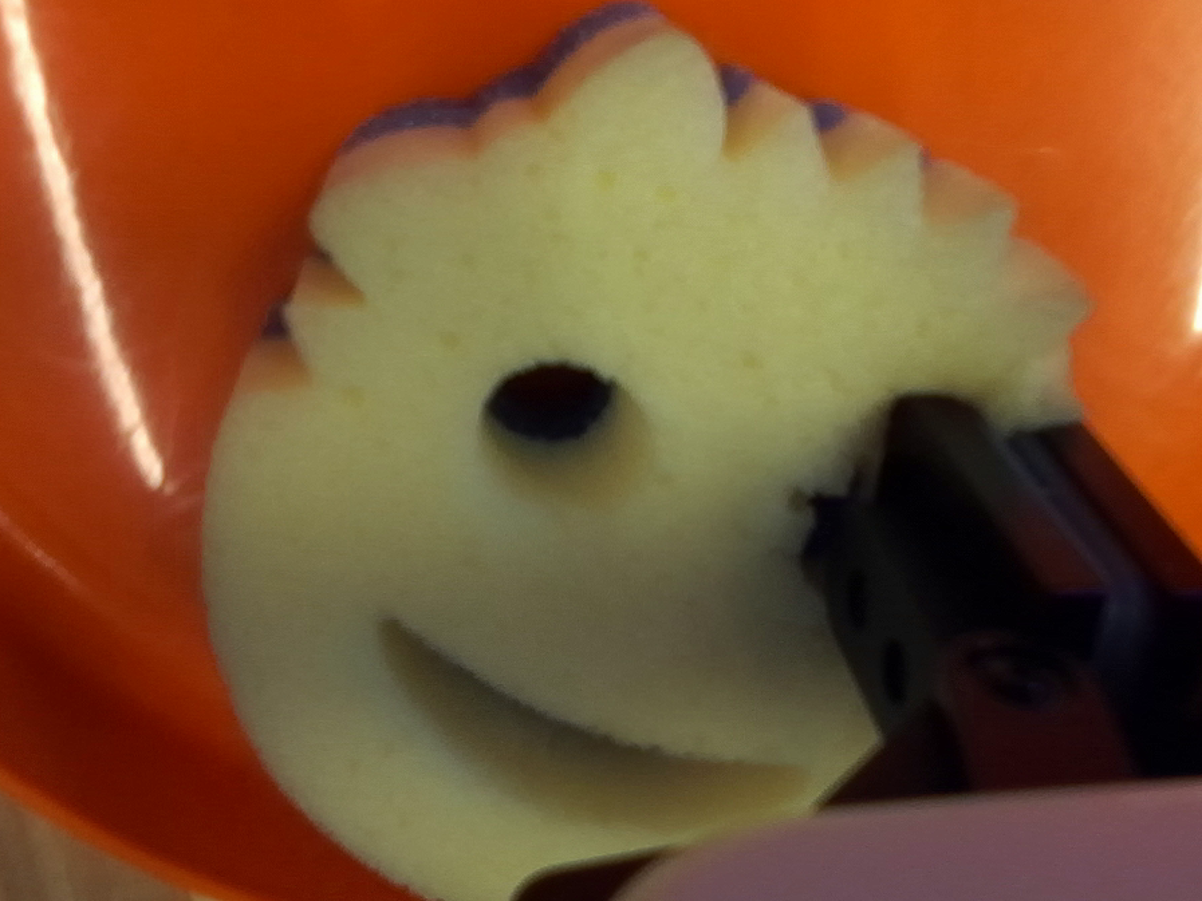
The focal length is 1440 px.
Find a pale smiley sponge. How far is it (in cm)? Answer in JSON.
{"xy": [649, 267], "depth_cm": 14.5}
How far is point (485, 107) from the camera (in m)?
0.147
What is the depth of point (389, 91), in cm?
17.2
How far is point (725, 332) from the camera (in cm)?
14.8
